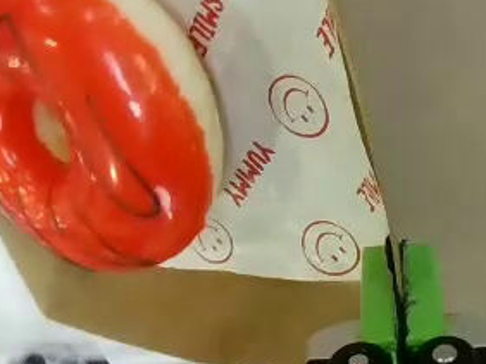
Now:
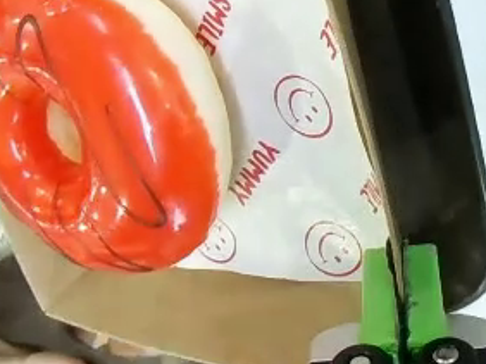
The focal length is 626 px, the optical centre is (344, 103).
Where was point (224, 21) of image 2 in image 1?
moved
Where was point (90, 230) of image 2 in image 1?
moved
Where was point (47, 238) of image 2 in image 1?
moved
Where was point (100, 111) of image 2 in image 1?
moved
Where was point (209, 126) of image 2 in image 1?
moved
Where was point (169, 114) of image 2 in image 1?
moved
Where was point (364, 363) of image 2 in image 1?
on the gripper
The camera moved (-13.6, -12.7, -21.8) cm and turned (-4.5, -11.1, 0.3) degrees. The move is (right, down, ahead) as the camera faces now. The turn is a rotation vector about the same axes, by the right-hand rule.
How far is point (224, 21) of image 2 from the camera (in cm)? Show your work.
Match in image 1: it moved, so can't triangulate
Depth ≈ 15.0 cm
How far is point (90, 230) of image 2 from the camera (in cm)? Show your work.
Match in image 1: it moved, so can't triangulate
Depth ≈ 15.5 cm
